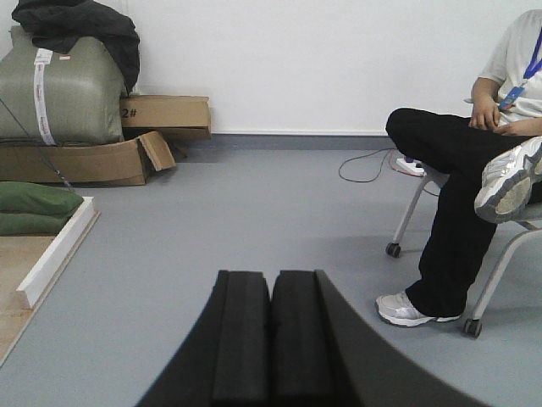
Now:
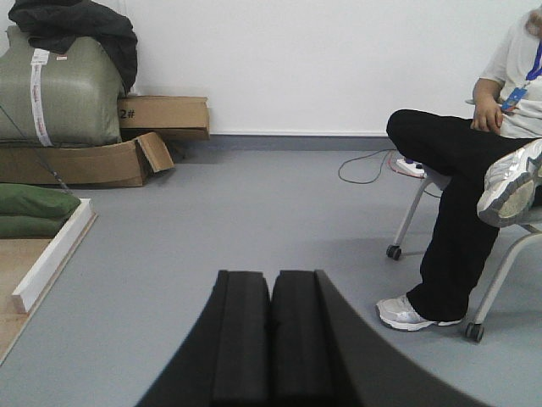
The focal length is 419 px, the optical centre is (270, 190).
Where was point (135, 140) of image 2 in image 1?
[137, 139]
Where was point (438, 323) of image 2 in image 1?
[436, 319]
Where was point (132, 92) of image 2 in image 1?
[134, 92]
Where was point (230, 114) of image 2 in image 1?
[231, 114]
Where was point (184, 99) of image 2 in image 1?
[185, 99]
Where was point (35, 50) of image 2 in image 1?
[39, 50]
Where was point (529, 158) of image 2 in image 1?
[526, 156]
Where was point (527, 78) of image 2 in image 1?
[524, 76]
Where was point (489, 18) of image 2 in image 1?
[489, 18]
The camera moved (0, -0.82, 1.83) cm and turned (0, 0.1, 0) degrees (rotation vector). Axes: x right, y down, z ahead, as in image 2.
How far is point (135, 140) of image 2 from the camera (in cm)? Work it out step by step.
Same point in image 1: (137, 139)
Lens distortion: small
Corrected for the turn = (137, 139) rotated by (0, -0.1, 0) degrees = (136, 139)
Shift in x = 136 - 135 = 1 px, too small to triangulate
Depth by eye ≈ 212.7 cm
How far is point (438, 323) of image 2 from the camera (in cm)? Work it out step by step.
Same point in image 1: (436, 319)
Lens distortion: small
Corrected for the turn = (436, 319) rotated by (0, -0.1, 0) degrees = (435, 319)
Shift in y = 319 - 323 = -4 px, too small to triangulate
Depth by eye ≈ 134.9 cm
